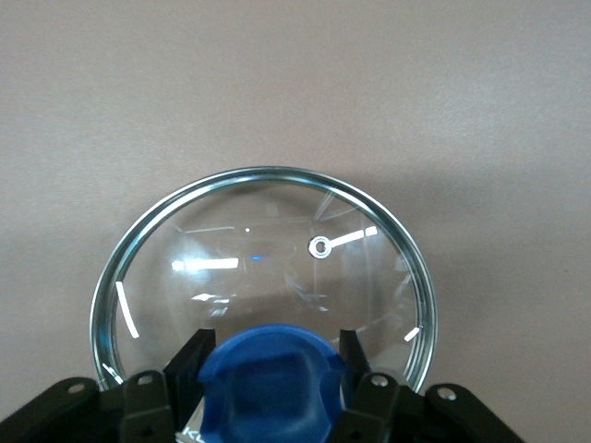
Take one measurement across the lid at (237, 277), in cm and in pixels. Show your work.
True span ~ 16.4 cm
Edge pixels: (101, 277), (430, 279)
Span in pixels = sqrt((430 - 101)**2 + (279 - 277)**2) = 329 px
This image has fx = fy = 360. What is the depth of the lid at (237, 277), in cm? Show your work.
Distance from the camera = focal length * true span / span in pixels = 360 * 16.4 / 329 = 17.9 cm
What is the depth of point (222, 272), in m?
0.19
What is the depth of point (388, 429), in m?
0.09
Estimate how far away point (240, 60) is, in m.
0.20
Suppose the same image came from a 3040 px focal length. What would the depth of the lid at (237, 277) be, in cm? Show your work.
Distance from the camera = focal length * true span / span in pixels = 3040 * 16.4 / 329 = 151.5 cm
